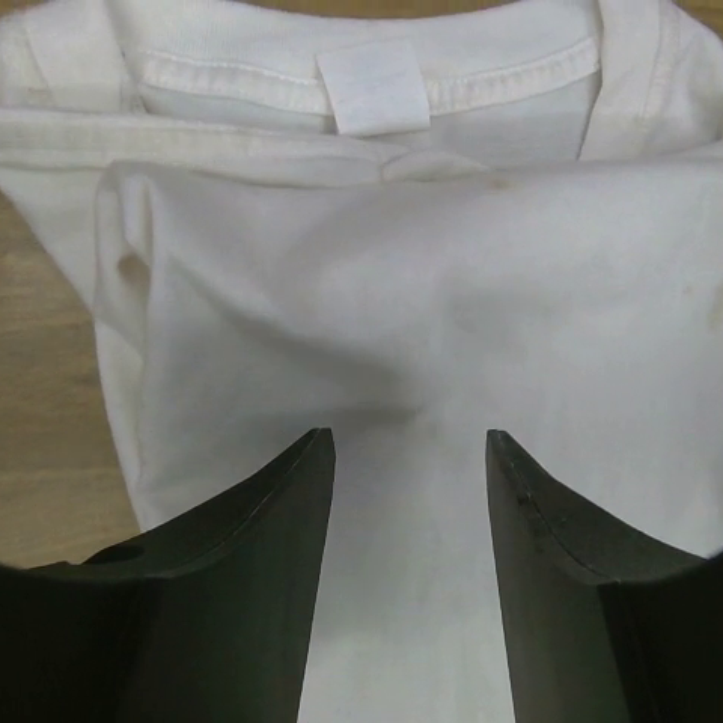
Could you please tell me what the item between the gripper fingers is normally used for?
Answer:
It is normally worn as clothing on the upper body.
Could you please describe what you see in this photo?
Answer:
A white T-shirt lies partly folded on a brown, wood-like surface, with its collar and a blank-looking label near the top. Two dark gripper fingers reach in from the bottom corners, over the fabric. A few faint brownish marks can be seen on the cloth.
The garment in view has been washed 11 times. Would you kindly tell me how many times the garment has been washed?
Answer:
It has been washed 11 times.
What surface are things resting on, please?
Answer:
A brown, wood-like surface
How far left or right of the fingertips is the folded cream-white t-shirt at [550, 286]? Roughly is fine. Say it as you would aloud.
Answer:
Right by four centimetres
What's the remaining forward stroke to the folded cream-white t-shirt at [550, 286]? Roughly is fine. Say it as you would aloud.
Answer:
Four centimetres
